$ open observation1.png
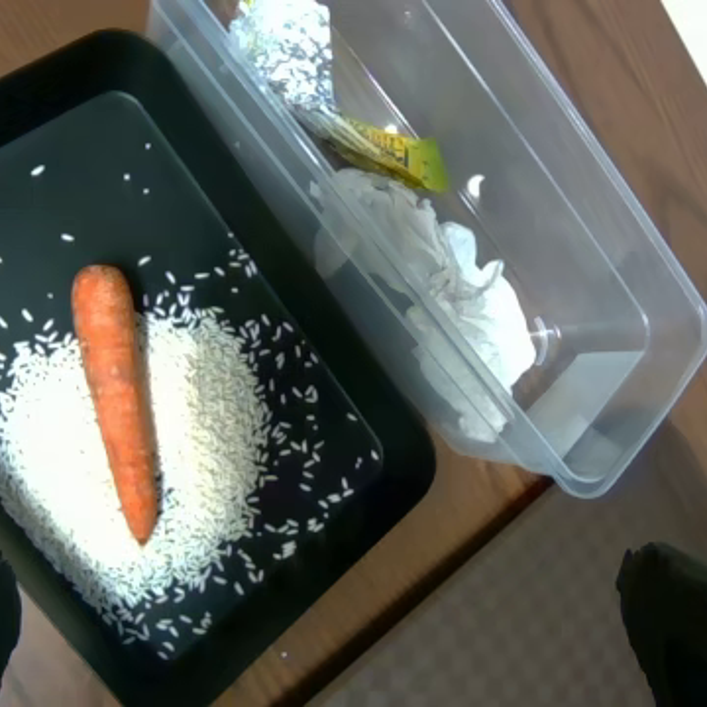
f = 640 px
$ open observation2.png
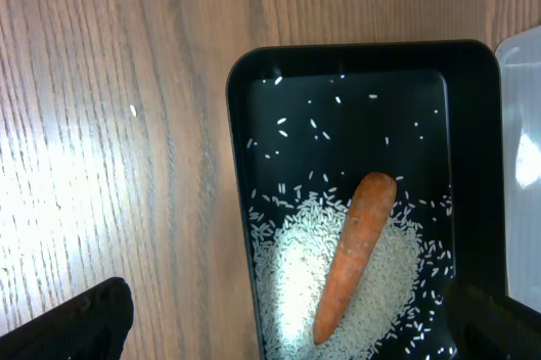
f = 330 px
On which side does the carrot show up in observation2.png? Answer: Right
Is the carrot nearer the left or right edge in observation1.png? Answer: Left
